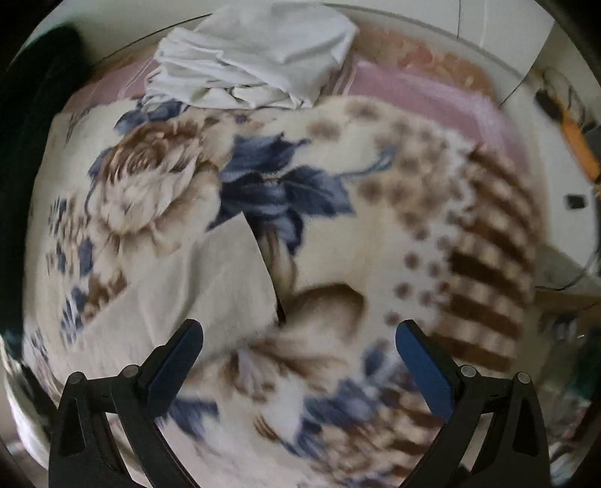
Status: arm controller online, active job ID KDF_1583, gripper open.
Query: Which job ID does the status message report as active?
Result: KDF_1583
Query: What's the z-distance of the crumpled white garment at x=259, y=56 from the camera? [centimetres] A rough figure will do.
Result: 16 cm
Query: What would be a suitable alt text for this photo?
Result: A gripper reaches over a soft, patterned covering with pale cloths lying on it.
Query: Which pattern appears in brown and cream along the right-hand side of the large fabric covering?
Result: It has a checked pattern there.
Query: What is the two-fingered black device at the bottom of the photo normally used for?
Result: It is used for grasping and picking up objects.
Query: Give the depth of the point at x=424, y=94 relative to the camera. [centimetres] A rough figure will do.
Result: 17 cm
